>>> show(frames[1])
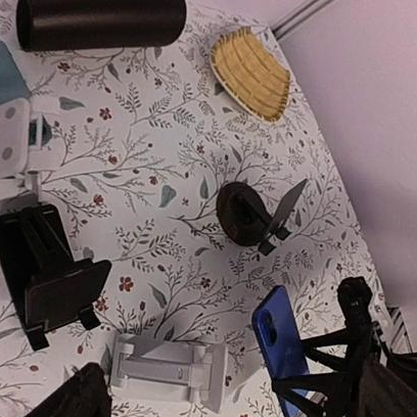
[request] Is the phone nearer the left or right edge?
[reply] right
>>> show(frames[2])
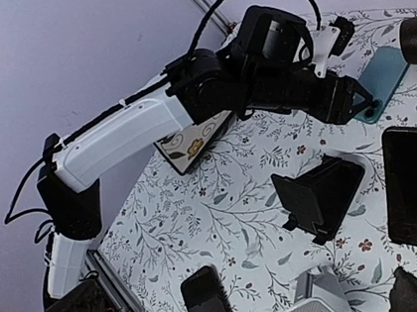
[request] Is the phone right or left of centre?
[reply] right
